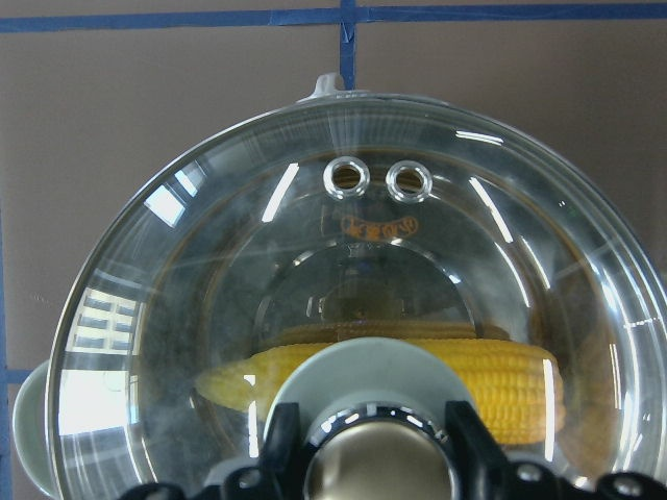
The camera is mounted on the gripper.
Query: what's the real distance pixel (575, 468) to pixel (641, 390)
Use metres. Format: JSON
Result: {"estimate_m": 0.052}
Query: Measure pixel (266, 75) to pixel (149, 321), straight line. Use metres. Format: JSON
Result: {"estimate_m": 0.183}
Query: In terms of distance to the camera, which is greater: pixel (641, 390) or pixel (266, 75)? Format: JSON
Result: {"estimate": "pixel (266, 75)"}
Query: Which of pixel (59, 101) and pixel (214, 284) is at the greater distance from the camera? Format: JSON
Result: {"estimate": "pixel (59, 101)"}
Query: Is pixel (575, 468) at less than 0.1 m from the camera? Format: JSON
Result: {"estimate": false}
